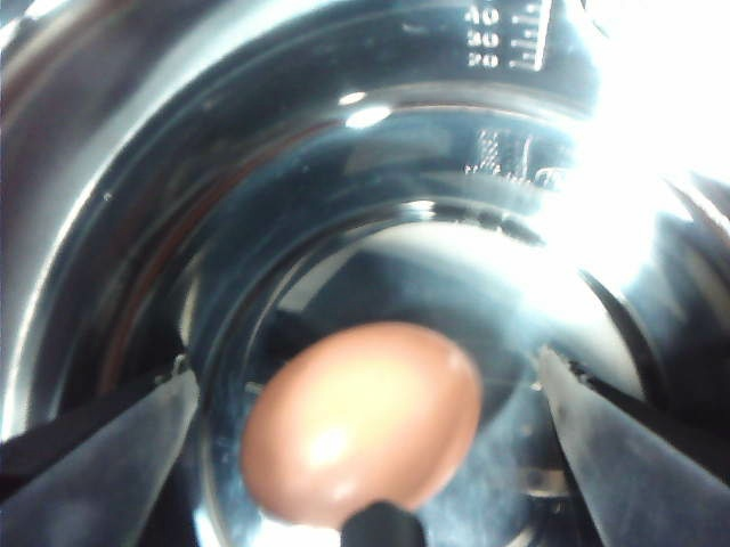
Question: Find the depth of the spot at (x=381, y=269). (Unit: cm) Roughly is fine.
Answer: Roughly 17 cm.

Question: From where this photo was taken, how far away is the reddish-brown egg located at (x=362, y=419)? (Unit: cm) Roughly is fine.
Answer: Roughly 10 cm.

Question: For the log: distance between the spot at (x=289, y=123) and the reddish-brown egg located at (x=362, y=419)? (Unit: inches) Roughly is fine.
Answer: Roughly 3 in.

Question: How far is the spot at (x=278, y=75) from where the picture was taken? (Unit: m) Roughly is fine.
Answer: Roughly 0.12 m.

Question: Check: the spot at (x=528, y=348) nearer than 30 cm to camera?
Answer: Yes.

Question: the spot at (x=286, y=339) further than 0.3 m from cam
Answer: No.

